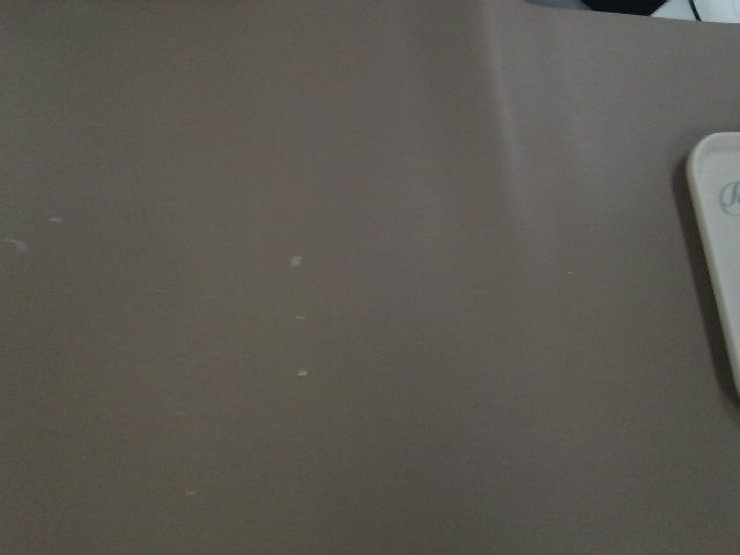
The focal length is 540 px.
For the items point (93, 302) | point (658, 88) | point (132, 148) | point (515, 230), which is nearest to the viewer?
point (93, 302)

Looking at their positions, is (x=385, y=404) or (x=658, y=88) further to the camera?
(x=658, y=88)

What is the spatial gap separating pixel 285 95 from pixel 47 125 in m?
0.163

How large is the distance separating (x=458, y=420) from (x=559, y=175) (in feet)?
0.669

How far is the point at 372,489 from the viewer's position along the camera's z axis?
351 millimetres

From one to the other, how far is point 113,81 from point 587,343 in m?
0.389

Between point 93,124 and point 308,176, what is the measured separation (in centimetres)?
15.1

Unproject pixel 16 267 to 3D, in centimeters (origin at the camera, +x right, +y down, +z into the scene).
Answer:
(-22.7, -0.8, 34.4)

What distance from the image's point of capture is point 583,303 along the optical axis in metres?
0.401

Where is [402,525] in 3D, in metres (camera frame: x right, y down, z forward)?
(0.021, 0.159, 0.350)

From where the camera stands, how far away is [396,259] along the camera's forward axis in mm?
384

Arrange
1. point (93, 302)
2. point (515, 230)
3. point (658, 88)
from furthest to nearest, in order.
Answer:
point (658, 88)
point (515, 230)
point (93, 302)

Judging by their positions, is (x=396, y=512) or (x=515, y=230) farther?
(x=515, y=230)

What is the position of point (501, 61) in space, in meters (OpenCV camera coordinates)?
(0.104, -0.175, 0.430)

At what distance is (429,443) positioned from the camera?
36.3cm

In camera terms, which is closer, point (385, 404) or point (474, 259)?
point (385, 404)

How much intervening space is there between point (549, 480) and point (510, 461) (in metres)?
0.031

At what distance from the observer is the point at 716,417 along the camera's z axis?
0.400 m

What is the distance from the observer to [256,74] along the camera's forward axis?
0.395 m

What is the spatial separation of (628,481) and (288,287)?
0.905 ft

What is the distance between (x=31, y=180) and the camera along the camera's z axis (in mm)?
356

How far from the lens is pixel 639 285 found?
0.411 m

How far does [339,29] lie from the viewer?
16.27 inches
